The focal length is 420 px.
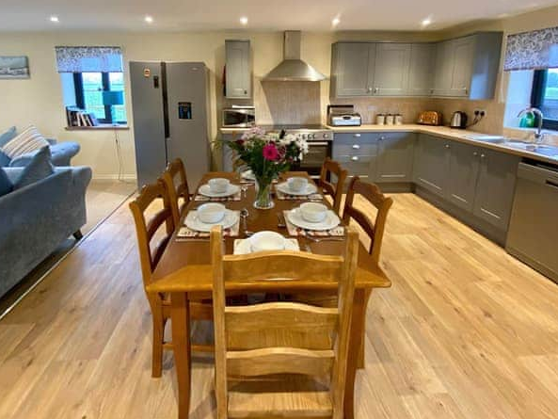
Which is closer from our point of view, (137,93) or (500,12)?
(500,12)

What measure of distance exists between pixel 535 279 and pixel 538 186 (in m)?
0.70

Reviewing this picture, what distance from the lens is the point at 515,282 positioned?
3100 millimetres

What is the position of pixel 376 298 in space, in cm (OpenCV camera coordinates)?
(66, 61, 283)

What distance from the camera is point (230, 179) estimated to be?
2.94 metres

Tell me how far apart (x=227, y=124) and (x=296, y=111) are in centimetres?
103

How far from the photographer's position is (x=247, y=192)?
2.55 metres

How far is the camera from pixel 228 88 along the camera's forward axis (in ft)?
17.9

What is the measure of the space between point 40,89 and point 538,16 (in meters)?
6.11

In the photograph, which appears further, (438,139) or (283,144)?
(438,139)

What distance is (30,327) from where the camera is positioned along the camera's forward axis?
8.09 feet

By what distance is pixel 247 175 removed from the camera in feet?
9.63

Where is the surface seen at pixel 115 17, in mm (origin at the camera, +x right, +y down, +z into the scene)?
(-1772, -2076, 4511)

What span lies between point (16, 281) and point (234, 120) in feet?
11.3

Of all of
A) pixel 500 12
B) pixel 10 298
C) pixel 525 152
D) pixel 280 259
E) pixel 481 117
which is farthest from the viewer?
pixel 481 117

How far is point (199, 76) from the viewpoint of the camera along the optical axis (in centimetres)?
517

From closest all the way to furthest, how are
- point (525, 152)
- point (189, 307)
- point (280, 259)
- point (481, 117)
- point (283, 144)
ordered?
1. point (280, 259)
2. point (189, 307)
3. point (283, 144)
4. point (525, 152)
5. point (481, 117)

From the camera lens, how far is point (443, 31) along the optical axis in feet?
18.5

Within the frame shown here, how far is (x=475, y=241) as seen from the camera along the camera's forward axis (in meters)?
3.92

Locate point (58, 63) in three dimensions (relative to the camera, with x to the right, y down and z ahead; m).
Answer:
(-3.01, -2.00, 5.71)

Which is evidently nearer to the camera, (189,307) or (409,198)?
(189,307)

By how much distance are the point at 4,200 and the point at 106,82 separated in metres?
3.92

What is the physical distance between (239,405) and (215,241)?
0.56 metres
